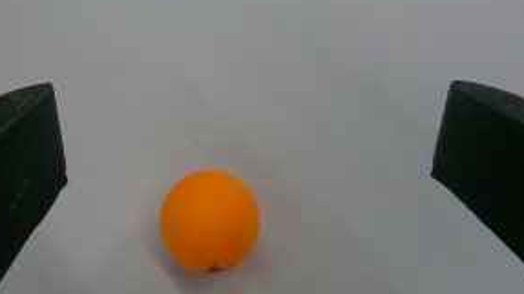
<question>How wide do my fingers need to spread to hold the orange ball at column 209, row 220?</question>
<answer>around 38 millimeters</answer>
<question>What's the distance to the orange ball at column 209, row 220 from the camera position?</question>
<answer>around 148 millimeters</answer>
